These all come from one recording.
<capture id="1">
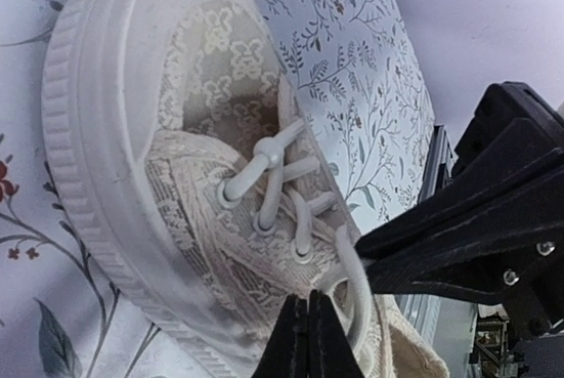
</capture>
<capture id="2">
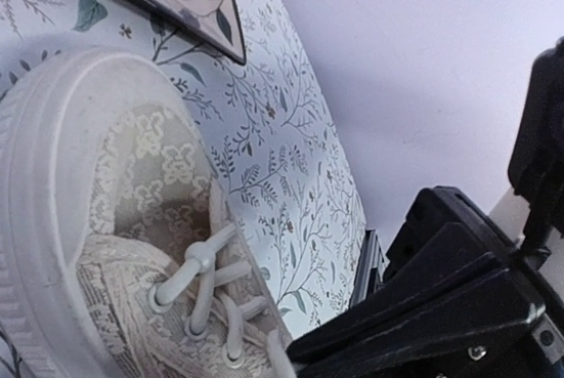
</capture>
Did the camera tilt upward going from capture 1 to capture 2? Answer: yes
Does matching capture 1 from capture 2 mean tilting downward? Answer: yes
